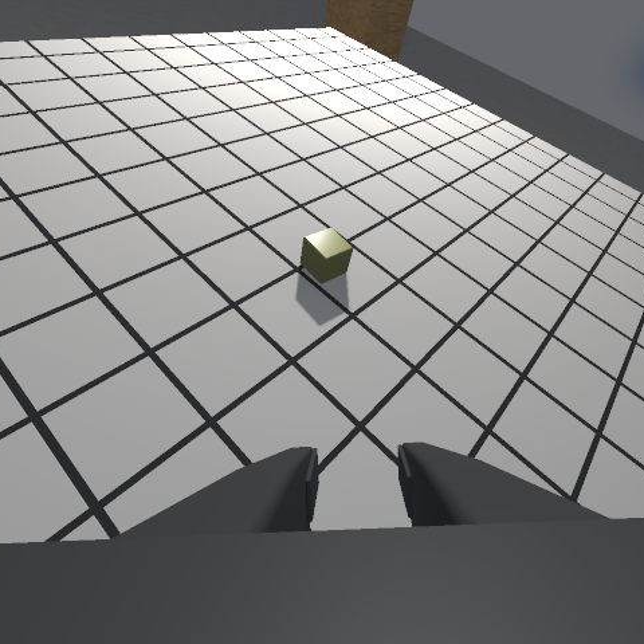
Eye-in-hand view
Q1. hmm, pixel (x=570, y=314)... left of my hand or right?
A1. right

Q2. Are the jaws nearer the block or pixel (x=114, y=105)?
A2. the block

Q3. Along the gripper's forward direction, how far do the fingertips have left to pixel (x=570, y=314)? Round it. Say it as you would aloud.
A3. sixteen centimetres

